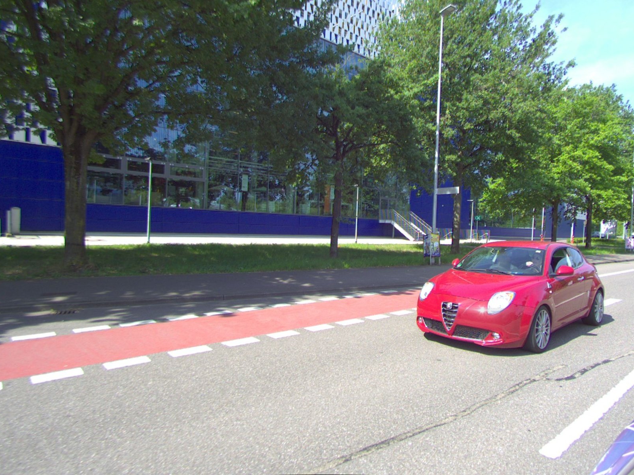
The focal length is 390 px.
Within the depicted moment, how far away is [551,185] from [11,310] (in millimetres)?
33362

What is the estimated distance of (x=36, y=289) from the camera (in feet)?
28.5

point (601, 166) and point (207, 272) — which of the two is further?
point (601, 166)

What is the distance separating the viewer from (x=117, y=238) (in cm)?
2125

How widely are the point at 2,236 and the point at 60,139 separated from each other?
36.1 feet

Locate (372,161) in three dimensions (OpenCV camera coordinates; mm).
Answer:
(3183, -4201, 22413)

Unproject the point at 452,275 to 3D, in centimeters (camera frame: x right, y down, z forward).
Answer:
(206, 56, 595)

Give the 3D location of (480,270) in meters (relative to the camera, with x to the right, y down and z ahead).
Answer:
(2.46, 0.48, 5.88)

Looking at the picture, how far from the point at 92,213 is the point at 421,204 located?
32.6 meters

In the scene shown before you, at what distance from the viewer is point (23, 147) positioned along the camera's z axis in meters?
21.8

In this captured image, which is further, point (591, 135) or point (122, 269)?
point (591, 135)

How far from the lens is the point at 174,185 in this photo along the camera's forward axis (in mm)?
42726

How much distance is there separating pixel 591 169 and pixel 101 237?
112ft

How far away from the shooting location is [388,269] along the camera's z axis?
558 inches

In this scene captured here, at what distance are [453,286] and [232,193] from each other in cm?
3942

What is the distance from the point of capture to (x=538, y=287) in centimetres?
518

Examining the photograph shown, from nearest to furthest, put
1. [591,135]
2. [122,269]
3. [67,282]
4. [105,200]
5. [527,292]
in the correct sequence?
[527,292], [67,282], [122,269], [105,200], [591,135]

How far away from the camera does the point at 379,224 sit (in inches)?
1578

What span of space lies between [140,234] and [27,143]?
7559 millimetres

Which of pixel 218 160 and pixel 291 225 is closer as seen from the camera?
pixel 291 225

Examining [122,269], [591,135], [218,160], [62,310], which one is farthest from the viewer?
[218,160]

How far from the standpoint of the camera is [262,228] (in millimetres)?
31486

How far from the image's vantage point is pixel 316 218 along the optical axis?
3491 centimetres
